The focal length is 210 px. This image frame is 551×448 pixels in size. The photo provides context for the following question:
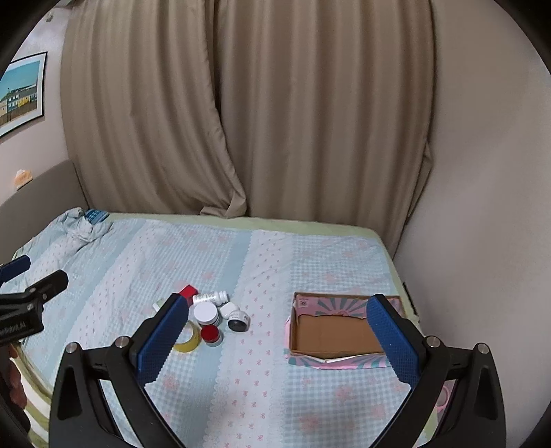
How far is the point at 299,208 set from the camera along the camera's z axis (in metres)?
1.035

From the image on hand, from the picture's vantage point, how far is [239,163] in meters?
0.935

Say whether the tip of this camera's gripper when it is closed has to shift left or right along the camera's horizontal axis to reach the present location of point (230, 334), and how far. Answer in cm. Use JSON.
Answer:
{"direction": "left", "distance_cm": 12.7}

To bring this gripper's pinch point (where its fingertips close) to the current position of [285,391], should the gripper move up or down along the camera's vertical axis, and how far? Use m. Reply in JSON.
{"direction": "down", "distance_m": 0.350}

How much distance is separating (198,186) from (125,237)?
0.458 meters

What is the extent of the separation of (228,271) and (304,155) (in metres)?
0.588

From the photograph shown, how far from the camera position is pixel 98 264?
695mm

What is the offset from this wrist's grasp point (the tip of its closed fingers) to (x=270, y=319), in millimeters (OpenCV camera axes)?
(-16, 218, 458)

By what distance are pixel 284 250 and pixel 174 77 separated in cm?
87.0

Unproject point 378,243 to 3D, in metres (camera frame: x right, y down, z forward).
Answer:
(0.459, 0.047, 0.857)

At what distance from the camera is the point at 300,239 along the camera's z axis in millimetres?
878

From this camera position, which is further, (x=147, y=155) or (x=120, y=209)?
(x=120, y=209)

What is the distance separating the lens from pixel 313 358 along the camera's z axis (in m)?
0.413

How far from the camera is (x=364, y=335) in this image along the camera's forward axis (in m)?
0.521

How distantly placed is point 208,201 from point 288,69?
733mm

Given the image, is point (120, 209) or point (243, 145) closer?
point (243, 145)

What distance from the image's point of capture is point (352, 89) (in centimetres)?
71.0

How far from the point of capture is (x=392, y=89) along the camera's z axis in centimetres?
66.4

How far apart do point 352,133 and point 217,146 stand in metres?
0.584

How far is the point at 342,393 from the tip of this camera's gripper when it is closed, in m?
0.473

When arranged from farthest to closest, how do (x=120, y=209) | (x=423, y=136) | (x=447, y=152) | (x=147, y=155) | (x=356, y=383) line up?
1. (x=120, y=209)
2. (x=147, y=155)
3. (x=423, y=136)
4. (x=447, y=152)
5. (x=356, y=383)

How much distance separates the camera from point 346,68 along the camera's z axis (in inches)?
26.12

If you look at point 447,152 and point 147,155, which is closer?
point 447,152

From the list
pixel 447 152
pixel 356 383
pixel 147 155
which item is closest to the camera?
pixel 356 383

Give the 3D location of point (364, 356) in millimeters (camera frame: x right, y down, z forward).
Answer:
(206, 287, 397)

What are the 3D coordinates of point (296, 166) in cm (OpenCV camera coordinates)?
(9.7, -30.4, 93.5)

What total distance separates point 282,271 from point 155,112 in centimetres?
88.8
